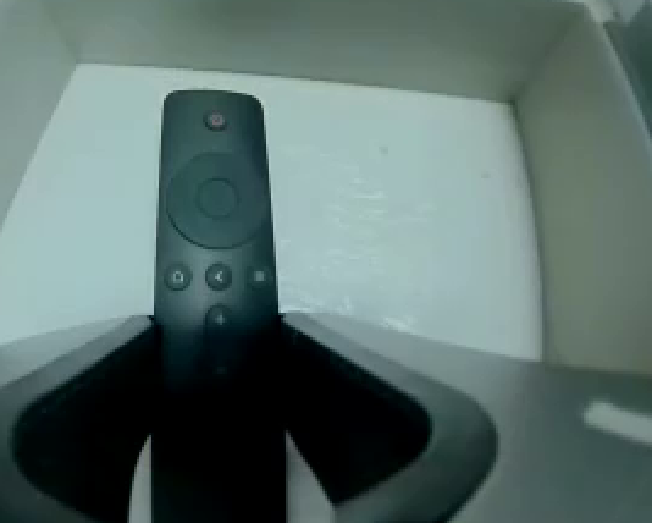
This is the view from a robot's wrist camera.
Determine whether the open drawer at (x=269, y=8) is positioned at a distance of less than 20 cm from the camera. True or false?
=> True.
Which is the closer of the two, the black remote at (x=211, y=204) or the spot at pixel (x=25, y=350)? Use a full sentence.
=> In the depth comparison of the black remote at (x=211, y=204) and the spot at pixel (x=25, y=350), the closer one is the spot at pixel (x=25, y=350).
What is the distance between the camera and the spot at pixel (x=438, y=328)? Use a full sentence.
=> In camera coordinates, the spot at pixel (x=438, y=328) has a depth of 15 cm.
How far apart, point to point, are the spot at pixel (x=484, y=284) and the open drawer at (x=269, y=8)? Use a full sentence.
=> The real-world distance between the spot at pixel (x=484, y=284) and the open drawer at (x=269, y=8) is approximately 14 cm.
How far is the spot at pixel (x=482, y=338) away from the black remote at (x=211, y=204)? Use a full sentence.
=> The distance separating the spot at pixel (x=482, y=338) and the black remote at (x=211, y=204) is roughly 11 cm.
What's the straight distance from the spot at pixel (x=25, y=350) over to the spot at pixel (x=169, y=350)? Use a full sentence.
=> As the crow flies, the spot at pixel (x=25, y=350) to the spot at pixel (x=169, y=350) is 4 cm.
